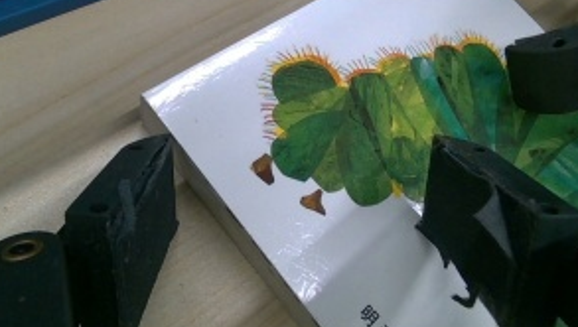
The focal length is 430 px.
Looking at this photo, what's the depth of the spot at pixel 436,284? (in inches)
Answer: 3.7 inches
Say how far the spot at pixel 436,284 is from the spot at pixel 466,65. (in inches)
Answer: 2.9 inches
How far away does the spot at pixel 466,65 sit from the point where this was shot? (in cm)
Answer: 13.4 centimeters
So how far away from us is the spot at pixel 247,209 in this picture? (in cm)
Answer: 9.4 centimeters
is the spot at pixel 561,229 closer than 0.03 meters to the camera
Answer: no
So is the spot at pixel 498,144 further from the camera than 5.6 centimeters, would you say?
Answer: yes
